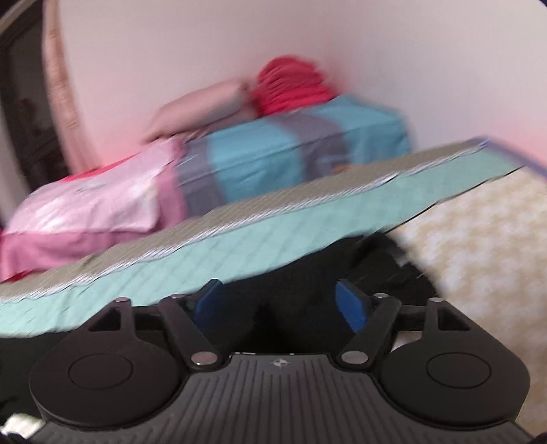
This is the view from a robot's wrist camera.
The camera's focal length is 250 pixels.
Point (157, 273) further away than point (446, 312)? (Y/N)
Y
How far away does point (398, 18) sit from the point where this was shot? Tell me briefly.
About 21.8 in.
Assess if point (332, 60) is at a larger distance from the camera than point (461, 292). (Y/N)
Y
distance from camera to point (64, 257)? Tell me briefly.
Roughly 28.0 in from the viewpoint.
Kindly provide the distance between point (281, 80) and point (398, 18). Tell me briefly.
Around 24.4 in.
